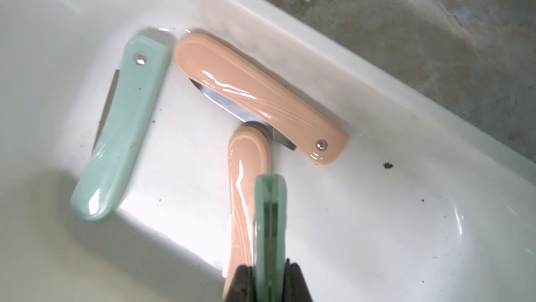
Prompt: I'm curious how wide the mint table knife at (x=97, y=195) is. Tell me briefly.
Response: 2.1 centimetres wide.

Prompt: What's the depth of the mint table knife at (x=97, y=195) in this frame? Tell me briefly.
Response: Depth: 15.1 centimetres.

